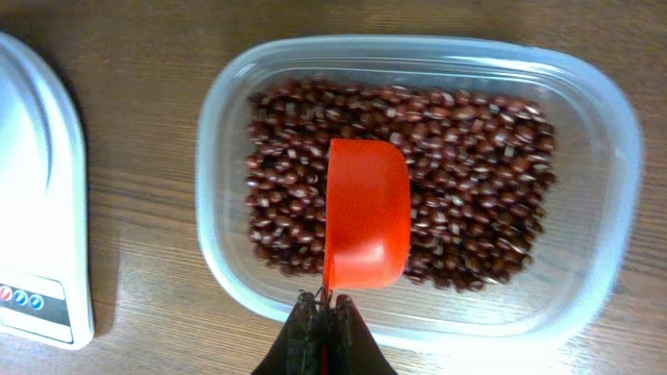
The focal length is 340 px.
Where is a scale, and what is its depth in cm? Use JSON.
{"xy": [45, 291], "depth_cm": 24.1}
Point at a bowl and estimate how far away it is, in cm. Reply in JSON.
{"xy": [519, 66], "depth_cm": 11.3}
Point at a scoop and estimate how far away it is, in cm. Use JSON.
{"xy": [367, 248], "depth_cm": 9.7}
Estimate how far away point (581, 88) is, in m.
0.110
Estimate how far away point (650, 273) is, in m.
0.179
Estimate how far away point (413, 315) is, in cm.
20.9
